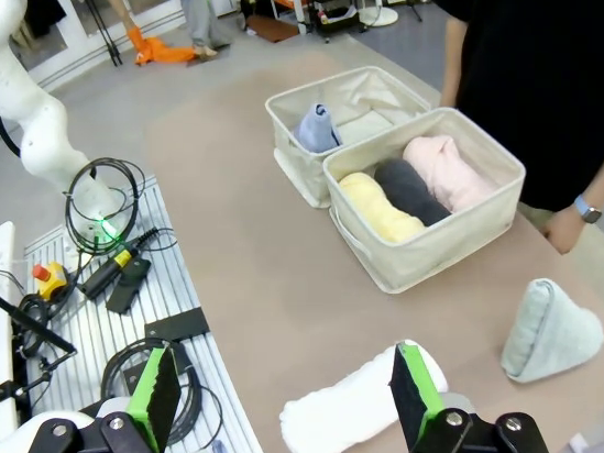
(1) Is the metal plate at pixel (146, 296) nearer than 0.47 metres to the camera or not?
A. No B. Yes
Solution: A. No
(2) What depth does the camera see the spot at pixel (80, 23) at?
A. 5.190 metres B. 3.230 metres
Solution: B. 3.230 metres
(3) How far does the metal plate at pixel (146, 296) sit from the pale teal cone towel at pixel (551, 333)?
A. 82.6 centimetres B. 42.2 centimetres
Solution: A. 82.6 centimetres
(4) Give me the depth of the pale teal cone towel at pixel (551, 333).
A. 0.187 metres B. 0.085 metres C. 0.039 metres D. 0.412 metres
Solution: D. 0.412 metres
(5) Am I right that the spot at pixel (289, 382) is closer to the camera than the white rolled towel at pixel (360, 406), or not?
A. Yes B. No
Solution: B. No
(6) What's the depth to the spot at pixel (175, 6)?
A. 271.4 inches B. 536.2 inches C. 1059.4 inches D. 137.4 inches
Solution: D. 137.4 inches
